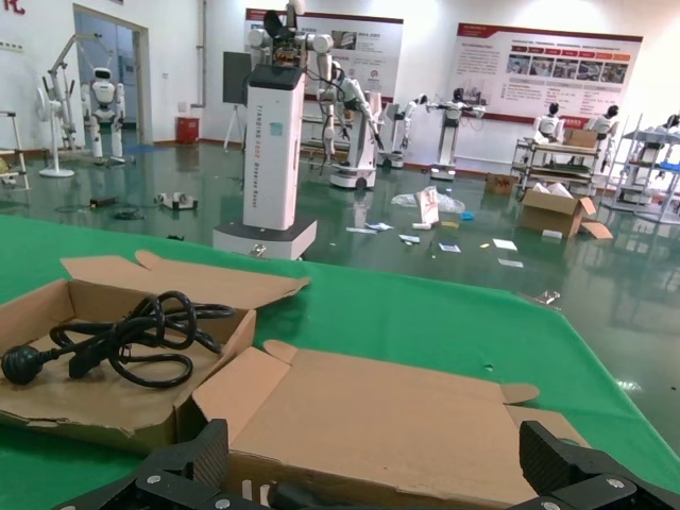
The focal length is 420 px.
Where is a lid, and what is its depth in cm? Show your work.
Location: (206, 284)
Opposite edges: (68, 258), (287, 296)
Span in pixels = sqrt((287 - 68)**2 + (296 - 258)**2) = 222 px
Physical span ~ 31.2 cm
Depth = focal length * physical span / span in pixels = 420 * 31.2 / 222 = 59.0 cm
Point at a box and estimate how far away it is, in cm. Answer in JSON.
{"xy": [104, 409], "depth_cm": 38.1}
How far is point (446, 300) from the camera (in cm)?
69.4
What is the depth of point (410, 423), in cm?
37.0
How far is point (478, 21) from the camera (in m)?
6.093
